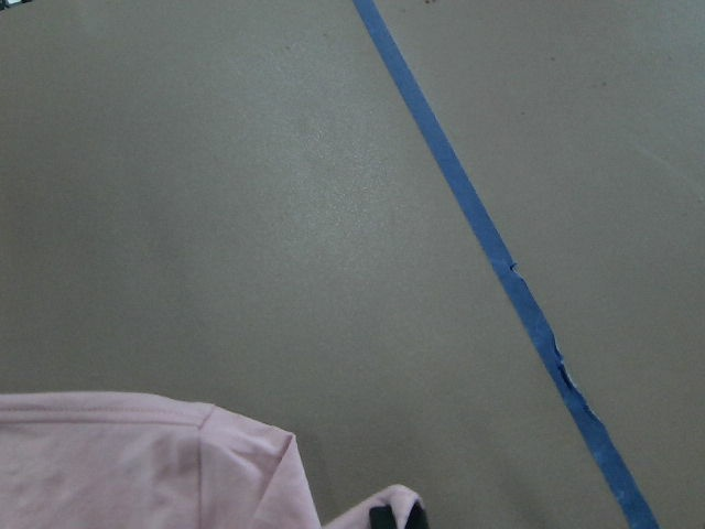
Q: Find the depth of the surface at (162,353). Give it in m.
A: about 0.205 meters
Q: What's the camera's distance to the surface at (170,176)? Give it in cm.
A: about 23.4 centimeters
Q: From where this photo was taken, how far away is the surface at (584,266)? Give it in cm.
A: about 22.5 centimeters
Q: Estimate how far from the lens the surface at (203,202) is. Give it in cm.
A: about 23.0 centimeters
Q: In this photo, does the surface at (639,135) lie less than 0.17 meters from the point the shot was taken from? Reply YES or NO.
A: NO
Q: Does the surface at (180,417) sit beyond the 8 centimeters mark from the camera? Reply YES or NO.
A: YES
